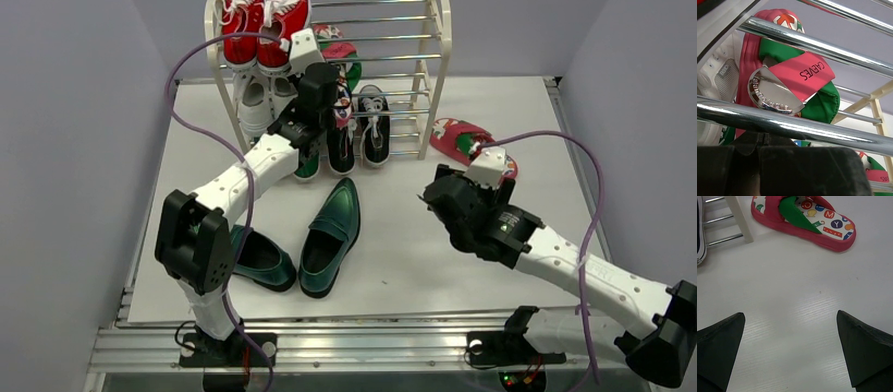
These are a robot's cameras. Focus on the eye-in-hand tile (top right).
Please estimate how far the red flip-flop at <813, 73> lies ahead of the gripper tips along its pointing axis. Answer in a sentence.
To be level with the red flip-flop at <813, 73>, the gripper must still advance 0.029 meters.
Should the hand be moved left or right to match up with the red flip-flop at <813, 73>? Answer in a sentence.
For alignment with the red flip-flop at <813, 73>, the direction of travel is right.
